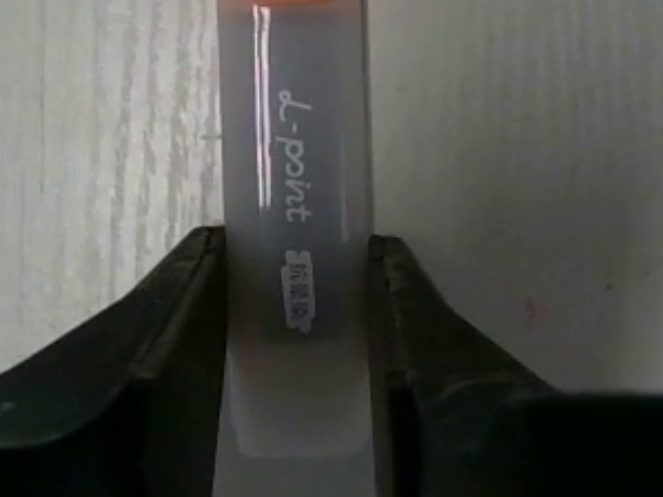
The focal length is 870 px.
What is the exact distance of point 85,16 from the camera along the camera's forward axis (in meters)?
0.15

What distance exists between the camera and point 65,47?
0.15 m

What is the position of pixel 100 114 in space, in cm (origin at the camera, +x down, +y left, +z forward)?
(-2.3, 4.0, 14.9)

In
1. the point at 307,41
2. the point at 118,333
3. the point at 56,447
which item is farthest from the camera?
the point at 307,41

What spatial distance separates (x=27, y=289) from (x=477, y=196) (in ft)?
0.26

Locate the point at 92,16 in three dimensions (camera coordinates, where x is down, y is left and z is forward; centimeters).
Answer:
(-4.0, 4.1, 14.7)

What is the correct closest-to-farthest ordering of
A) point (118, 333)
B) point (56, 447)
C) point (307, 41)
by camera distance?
point (56, 447) → point (118, 333) → point (307, 41)

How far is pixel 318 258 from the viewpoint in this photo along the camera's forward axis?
0.14 metres

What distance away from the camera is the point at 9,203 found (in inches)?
5.94

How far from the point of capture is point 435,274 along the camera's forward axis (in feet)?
0.49

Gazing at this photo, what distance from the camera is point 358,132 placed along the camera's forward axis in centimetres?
14.2

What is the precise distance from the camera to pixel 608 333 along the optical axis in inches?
5.91

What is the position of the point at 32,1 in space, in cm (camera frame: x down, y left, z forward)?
(-4.3, 5.2, 14.7)

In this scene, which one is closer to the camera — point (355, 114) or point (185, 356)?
point (185, 356)

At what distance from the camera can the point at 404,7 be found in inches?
5.74

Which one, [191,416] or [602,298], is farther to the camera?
[602,298]

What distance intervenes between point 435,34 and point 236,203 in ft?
0.15

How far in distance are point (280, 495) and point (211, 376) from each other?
0.04 meters

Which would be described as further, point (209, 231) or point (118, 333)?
point (209, 231)

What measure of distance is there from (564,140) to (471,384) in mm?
75

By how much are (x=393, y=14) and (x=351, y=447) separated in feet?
0.24

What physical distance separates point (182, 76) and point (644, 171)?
0.08 meters

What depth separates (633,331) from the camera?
150 millimetres
